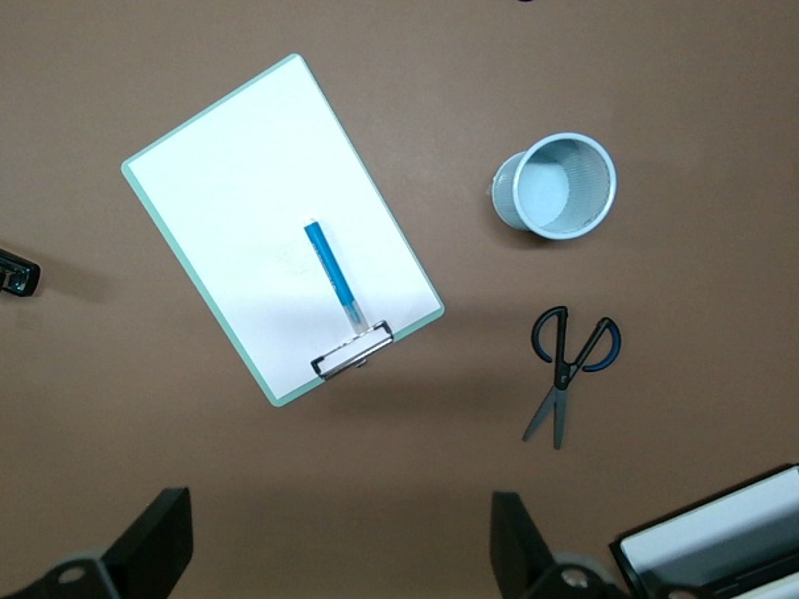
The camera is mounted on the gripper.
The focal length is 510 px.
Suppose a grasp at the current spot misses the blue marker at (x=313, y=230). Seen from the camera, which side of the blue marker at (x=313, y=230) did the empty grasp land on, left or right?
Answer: Right.
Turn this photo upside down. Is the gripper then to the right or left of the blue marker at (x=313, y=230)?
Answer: Left.
